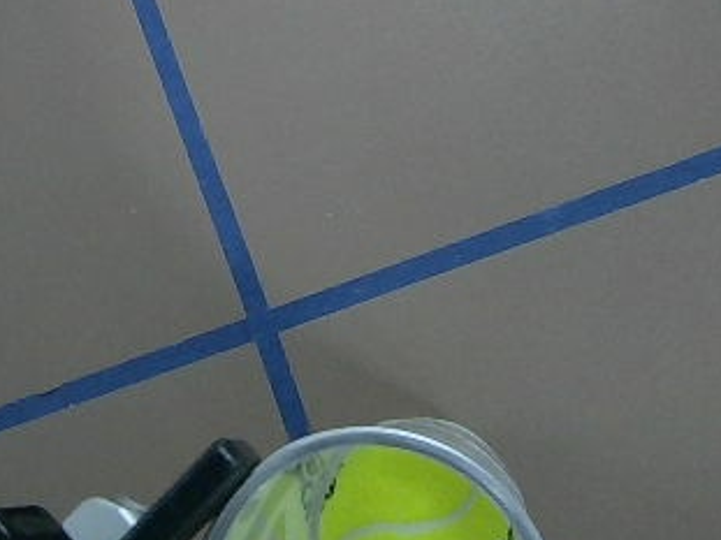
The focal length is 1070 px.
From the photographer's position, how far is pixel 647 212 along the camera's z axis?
441 millimetres

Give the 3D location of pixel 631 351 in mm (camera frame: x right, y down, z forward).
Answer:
(105, 31, 438)

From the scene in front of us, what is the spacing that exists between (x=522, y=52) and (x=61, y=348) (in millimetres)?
230

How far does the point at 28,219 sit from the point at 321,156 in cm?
13.0

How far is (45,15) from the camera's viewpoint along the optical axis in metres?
0.459

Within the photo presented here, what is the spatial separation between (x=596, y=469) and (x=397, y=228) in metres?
0.120

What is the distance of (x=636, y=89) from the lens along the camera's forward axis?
0.444m

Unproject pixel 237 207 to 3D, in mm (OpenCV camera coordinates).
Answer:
(-52, -26, 449)

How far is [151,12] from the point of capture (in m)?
0.457

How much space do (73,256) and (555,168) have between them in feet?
0.673

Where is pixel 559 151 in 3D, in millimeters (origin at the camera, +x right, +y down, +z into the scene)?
(81, -49, 444)

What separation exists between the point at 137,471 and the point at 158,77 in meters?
0.167

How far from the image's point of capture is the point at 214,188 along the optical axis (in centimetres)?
45.0

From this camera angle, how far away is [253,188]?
449 millimetres

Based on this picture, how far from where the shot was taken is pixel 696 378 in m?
0.436

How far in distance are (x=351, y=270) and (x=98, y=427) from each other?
0.124m

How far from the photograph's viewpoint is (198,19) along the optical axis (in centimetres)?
45.6

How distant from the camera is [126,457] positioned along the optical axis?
44.4 cm
